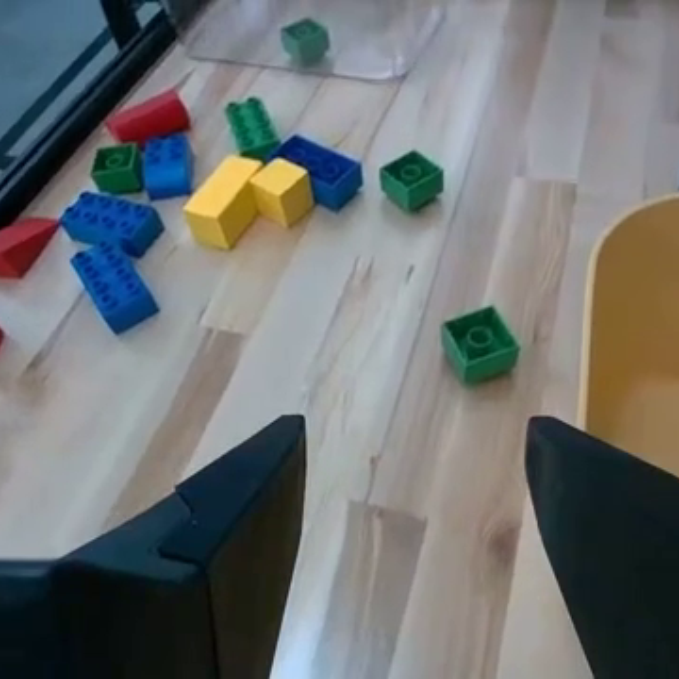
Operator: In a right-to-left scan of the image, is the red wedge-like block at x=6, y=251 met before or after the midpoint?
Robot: after
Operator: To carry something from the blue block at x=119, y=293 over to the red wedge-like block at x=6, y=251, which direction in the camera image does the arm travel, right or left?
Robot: left
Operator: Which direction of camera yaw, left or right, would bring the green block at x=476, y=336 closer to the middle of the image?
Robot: right
